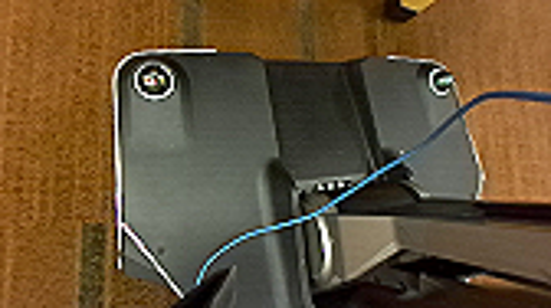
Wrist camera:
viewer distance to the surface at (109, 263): 628 millimetres
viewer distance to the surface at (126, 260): 380 millimetres
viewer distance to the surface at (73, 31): 661 millimetres
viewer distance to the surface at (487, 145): 1051 millimetres
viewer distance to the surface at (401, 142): 541 millimetres
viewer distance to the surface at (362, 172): 526 millimetres
